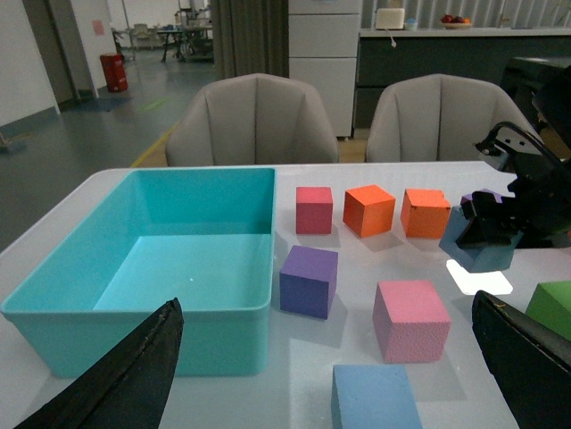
**Question:** how far the blue block near (371, 397) from gripper fingers
A rough figure will do.
**Answer:** About 217 mm

**Question:** To get my fingers lined up with the green block near (550, 304), which way and how far do I move sideways? A rough figure will do.
**Answer:** Right: 266 mm

**Question:** In the approach direction, what's the distance between the fingertips and the green block near (550, 304)? A rough figure will do.
**Answer:** About 195 mm

